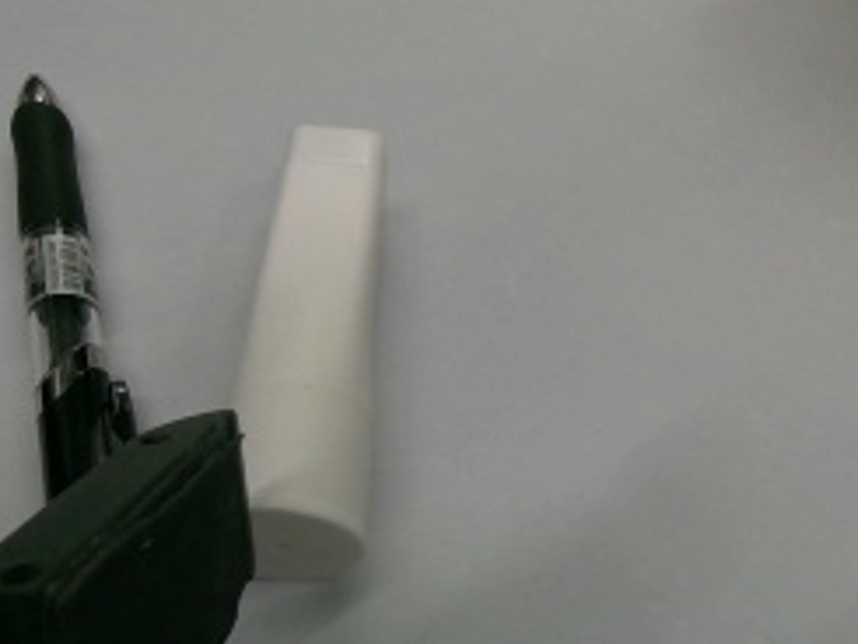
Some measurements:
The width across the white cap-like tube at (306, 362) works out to 2.0 centimeters.
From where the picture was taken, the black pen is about 12.6 centimeters away.
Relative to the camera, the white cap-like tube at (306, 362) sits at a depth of 12.2 centimeters.
